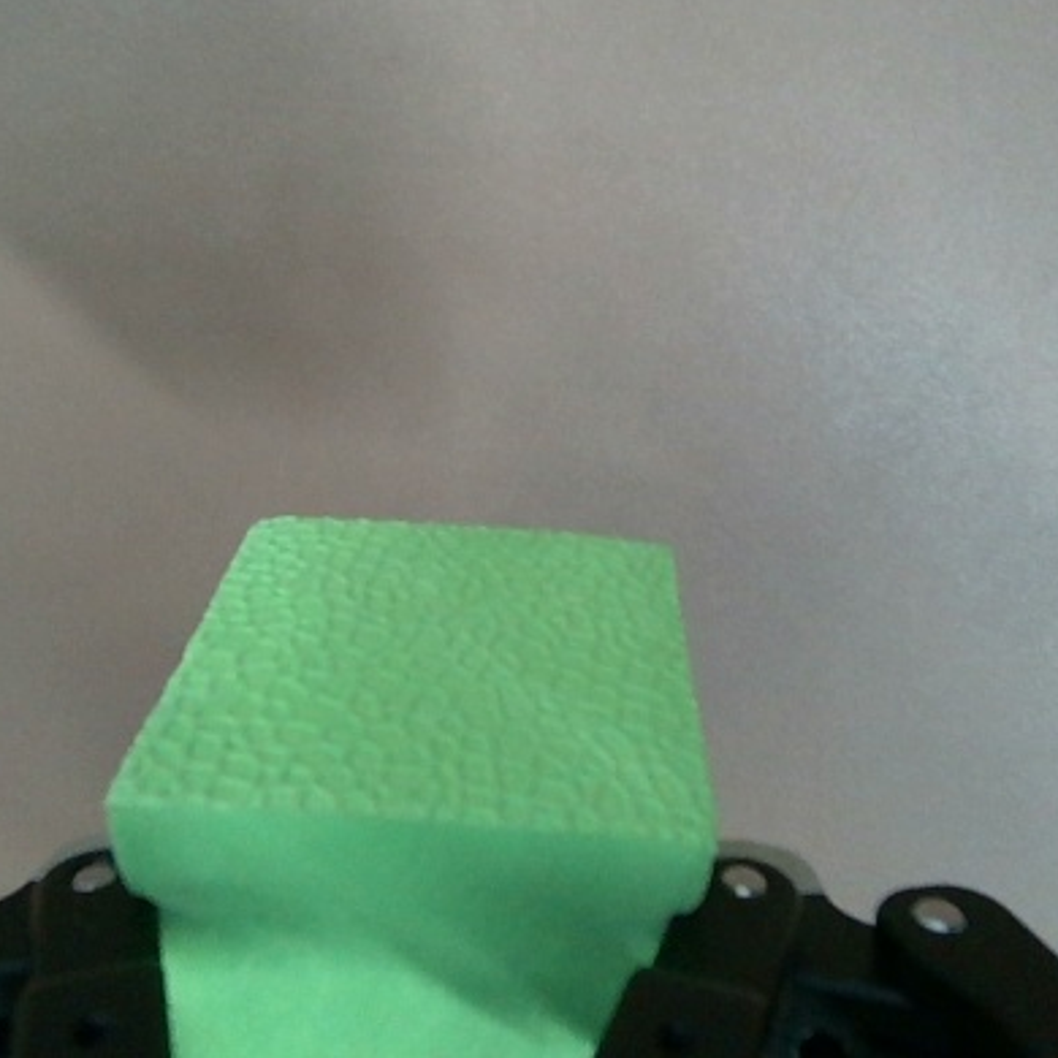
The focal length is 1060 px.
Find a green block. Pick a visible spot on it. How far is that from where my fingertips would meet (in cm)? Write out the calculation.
Where the fingertips would meet: at (449, 815), depth ~ 16.4 cm
Green block: at (413, 793), depth ~ 10.5 cm
Forward = object depth - fingertip depth = 10.5 - 16.4 = -5.9 cm
Right of the fingertips ~ 0.0 cm
Down from the fingertips ~ -2.5 cm
Total distance = sqrt(forward**2 + right**2 + down**2) = sqrt((-5.9)**2 + 0.0**2 + (-2.5)**2) = 6.4 cm
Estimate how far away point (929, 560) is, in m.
0.275
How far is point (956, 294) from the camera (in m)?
0.246
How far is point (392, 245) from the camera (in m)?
0.245
